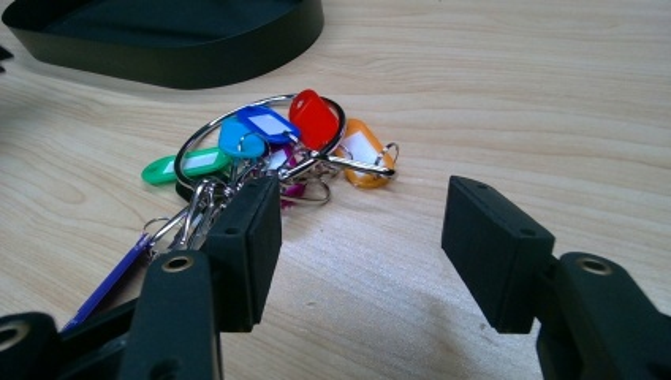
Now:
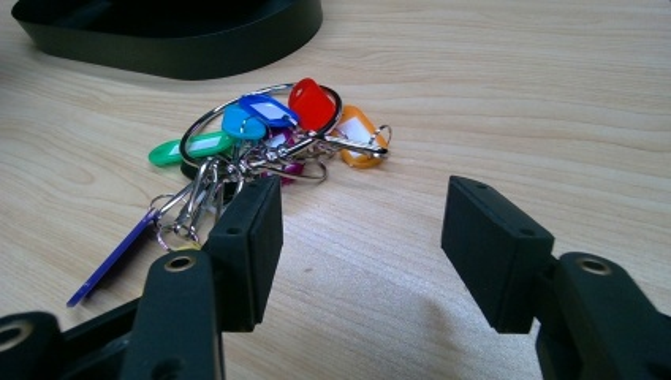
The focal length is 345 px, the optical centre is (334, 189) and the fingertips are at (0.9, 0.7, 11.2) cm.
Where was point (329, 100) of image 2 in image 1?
[332, 114]
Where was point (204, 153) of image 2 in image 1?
[200, 172]
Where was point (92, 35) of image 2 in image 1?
[86, 41]
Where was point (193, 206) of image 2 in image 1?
[189, 231]
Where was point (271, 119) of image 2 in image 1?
[271, 135]
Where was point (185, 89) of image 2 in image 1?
[182, 99]
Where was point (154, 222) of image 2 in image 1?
[147, 249]
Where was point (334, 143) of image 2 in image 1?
[338, 163]
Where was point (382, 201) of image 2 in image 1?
[389, 226]
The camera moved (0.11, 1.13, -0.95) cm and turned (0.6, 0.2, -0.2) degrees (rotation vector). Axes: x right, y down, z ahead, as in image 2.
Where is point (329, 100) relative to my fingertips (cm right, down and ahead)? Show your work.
Match in image 1: (332, 114)
Lens distortion: small
With the camera's turn undone = (332, 114) rotated by (-0.6, -0.2, 0.2) degrees = (331, 118)
Shift in y = 118 - 100 = 18 px
Pixels from centre = 118 - 189 = -71 px
Depth = (focal length * move down - pixels from centre * move ahead) / shift = (345 * 1.13 - (-71) * (-0.95)) / 18 = (389.85 - 67.45) / 18 = 322.4 / 18 = 17.9 cm
Right of the camera = (x - centre x) * depth / focal length = (329 - 334) * 17.9 / 345 = -0.3 cm
Down from the camera = (y - centre y) * depth / focal length = (100 - 189) * 17.9 / 345 = -4.6 cm
From the fingertips = (right, down, depth) - fingertips = (-0.3, -4.6, 17.9) - (0.9, 0.7, 11.2) = (-1.2, -5.3, 6.7) cm
Is that point where the fingertips would close? no
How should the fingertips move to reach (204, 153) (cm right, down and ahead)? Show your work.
Match in image 1: (200, 172)
Lens distortion: small
With the camera's turn undone = (200, 172) rotated by (-0.6, -0.2, 0.2) degrees = (199, 175)
Shift in y = 175 - 153 = 22 px
Pixels from centre = 175 - 189 = -14 px
Depth = (focal length * move down - pixels from centre * move ahead) / shift = (345 * 1.13 - (-14) * (-0.95)) / 22 = (389.85 - 13.3) / 22 = 376.55 / 22 = 17.1 cm
Right of the camera = (x - centre x) * depth / focal length = (204 - 334) * 17.1 / 345 = -6.4 cm
Down from the camera = (y - centre y) * depth / focal length = (153 - 189) * 17.1 / 345 = -1.8 cm
From the fingertips = (right, down, depth) - fingertips = (-6.4, -1.8, 17.1) - (0.9, 0.7, 11.2) = (-7.3, -2.5, 5.9) cm
Is that point where the fingertips would close? no
